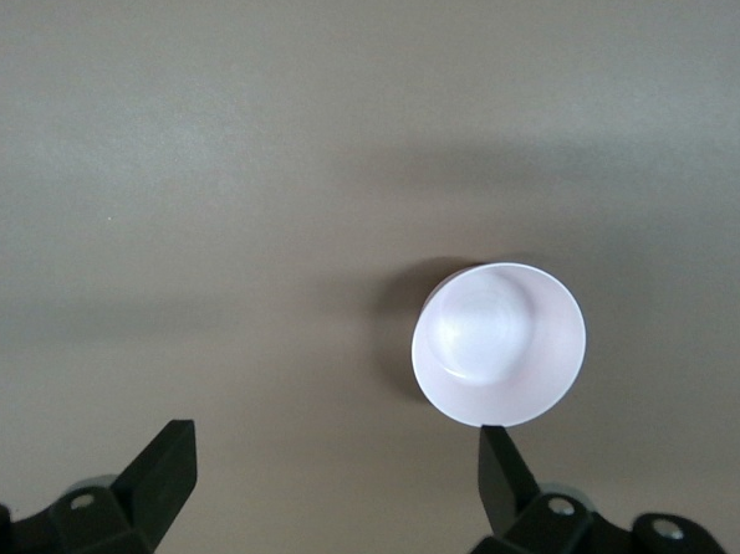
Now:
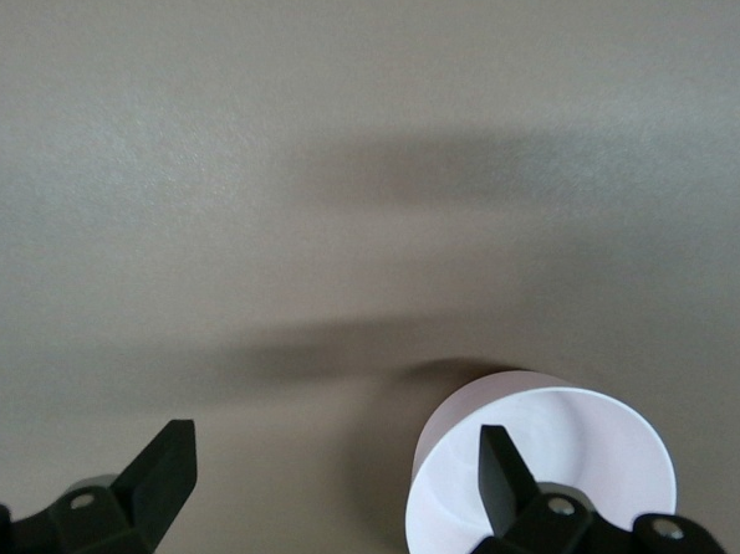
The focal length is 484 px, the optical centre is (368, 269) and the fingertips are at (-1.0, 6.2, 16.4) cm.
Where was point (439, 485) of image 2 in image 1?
[433, 342]
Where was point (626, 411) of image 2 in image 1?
[550, 279]
